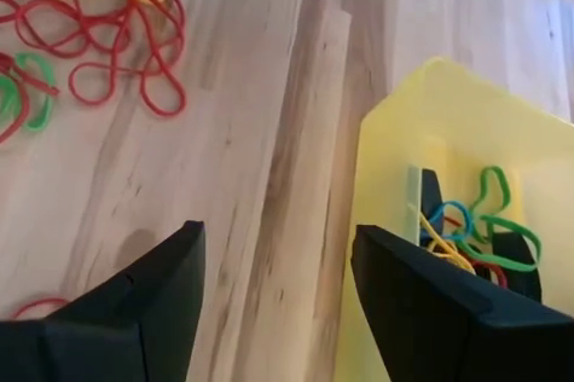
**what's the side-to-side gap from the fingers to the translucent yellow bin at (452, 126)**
right 142 mm

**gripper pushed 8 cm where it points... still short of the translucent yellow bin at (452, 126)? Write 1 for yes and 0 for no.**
1

